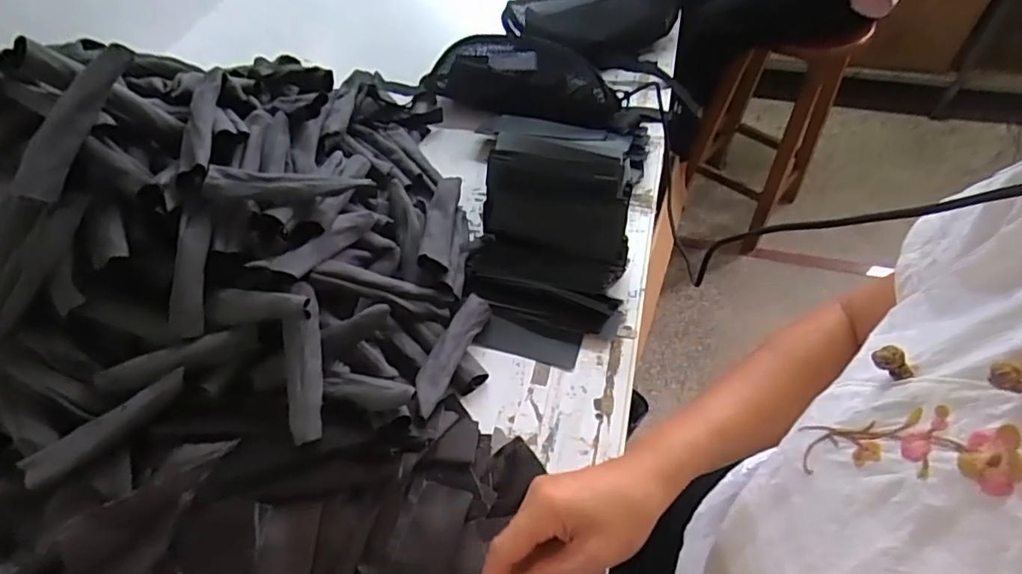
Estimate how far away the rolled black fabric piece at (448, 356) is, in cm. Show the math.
Endpoints: (484, 300), (419, 412)
Physical size ≈ 13.2 cm
Apparent size = √((484 - 419)² + (412 - 300)²) = 129 px
Focal length ≈ 570 px
Distance = focal length × physical size / apparent size = 570 × 13.2 / 129 = 58.3 cm
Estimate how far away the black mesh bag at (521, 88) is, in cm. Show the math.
Endpoints: (424, 78), (620, 109)
Physical size ≈ 28.8 cm
Apparent size = √((620 - 424)² + (109 - 78)²) = 198 px
Distance = focal length × physical size / apparent size = 570 × 28.8 / 198 = 82.9 cm
